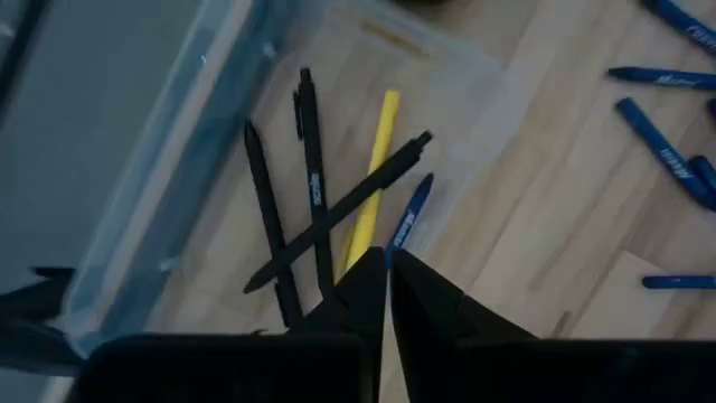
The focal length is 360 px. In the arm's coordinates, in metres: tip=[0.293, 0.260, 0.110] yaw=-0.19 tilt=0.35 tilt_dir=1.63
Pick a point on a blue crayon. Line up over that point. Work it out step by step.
Blue crayon: at (655, 76)
Where the gripper would land: (394, 234)
Error right in the image ≈ 0.153 m
Error up in the image ≈ 0.094 m
Image right, in the arm's axes = (cos(yaw), sin(yaw)) = (cos(-0.19), sin(-0.19)) = (0.982, -0.189)
Image up, in the arm's axes = (-sin(yaw), cos(yaw)) = (0.189, 0.982)
Move = error right × image right + error up × image up = 0.153 × (0.982, -0.189) + 0.094 × (0.189, 0.982) = (0.168, 0.063) m
Target = tip + move = (0.293, 0.260) + (0.168, 0.063) = (0.461, 0.323) m
Distance to move = √(0.168² + 0.063²) = 0.179 m
Lined up before moving (within 0.02 m)? 0.179 ≥ 0.02, so no
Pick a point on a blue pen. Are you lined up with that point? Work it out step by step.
Blue pen: at (416, 203)
Where the gripper would land: (394, 234)
Error right in the image ≈ 0.014 m
Error up in the image ≈ 0.019 m
Image right, in the arm's axes = (cos(yaw), sin(yaw)) = (cos(-0.19), sin(-0.19)) = (0.982, -0.189)
Image up, in the arm's axes = (-sin(yaw), cos(yaw)) = (0.189, 0.982)
Move = error right × image right + error up × image up = 0.014 × (0.982, -0.189) + 0.019 × (0.189, 0.982) = (0.017, 0.016) m
Target = tip + move = (0.293, 0.260) + (0.017, 0.016) = (0.310, 0.276) m
Distance to move = √(0.017² + 0.016²) = 0.023 m
Lined up (within 0.02 m)? 0.023 ≥ 0.02, so no
